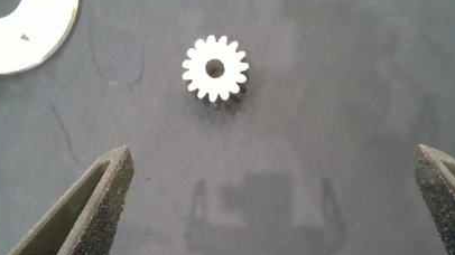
1. Would a ruler show the smaller gear @ x=215, y=66 as wider than 90 mm?
1) No 2) Yes
1
